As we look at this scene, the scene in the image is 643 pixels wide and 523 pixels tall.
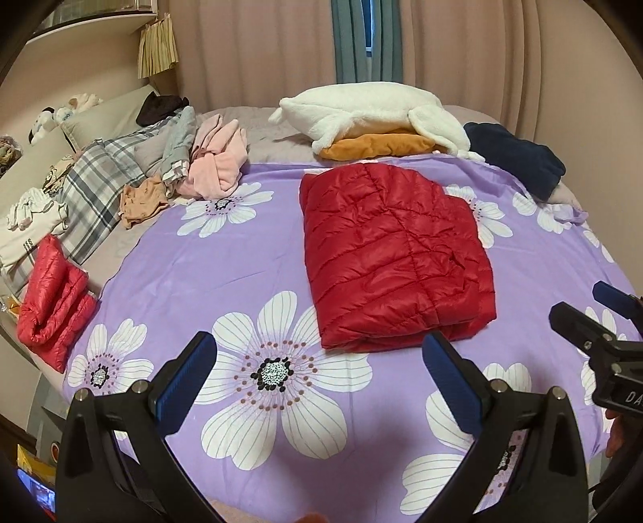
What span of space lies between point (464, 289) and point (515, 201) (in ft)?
1.52

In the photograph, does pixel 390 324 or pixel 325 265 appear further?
pixel 325 265

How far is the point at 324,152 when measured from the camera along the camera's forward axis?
521mm

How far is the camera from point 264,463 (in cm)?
17.7

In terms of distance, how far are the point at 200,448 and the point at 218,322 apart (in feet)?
0.55

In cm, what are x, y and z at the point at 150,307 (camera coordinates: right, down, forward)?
(-27.8, 7.1, 32.9)

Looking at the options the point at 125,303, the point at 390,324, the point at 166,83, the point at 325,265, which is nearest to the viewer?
the point at 390,324

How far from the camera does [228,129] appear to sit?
56.4cm

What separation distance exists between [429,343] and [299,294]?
247 millimetres

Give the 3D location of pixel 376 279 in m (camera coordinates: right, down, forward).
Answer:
(0.051, 0.015, 0.230)

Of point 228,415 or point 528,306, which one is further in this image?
point 528,306

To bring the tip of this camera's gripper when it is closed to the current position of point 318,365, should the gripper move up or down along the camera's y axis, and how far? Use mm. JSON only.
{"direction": "down", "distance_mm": 77}

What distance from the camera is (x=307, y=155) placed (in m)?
0.58

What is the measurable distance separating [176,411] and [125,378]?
0.30m

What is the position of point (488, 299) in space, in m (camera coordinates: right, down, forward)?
(0.195, 0.042, 0.241)

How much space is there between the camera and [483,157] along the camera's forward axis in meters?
0.49

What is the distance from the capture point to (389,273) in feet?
0.76

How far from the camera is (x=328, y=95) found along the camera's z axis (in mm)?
498

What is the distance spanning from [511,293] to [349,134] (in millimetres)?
472

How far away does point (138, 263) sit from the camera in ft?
1.35

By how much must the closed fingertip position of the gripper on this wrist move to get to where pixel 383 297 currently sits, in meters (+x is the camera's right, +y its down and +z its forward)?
(0.056, -0.004, 0.087)

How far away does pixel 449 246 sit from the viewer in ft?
0.80

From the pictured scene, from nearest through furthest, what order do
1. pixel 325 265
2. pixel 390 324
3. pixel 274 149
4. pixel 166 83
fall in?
pixel 390 324, pixel 325 265, pixel 274 149, pixel 166 83

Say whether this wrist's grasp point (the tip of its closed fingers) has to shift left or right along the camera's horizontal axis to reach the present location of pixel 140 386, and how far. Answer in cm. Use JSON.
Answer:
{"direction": "left", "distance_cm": 6.4}

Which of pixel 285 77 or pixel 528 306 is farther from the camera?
pixel 285 77

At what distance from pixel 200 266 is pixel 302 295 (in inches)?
7.63

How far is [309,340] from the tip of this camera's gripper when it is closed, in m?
0.16
